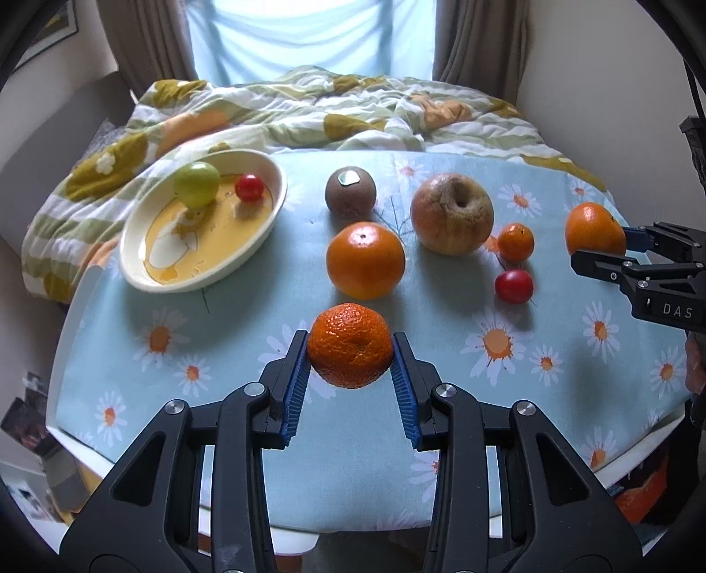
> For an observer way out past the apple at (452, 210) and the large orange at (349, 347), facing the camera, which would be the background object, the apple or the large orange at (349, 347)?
The large orange.
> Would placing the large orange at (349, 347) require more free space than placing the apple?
No.
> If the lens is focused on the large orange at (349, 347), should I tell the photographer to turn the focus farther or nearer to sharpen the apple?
Farther.
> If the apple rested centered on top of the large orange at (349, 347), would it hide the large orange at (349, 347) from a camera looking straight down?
Yes.
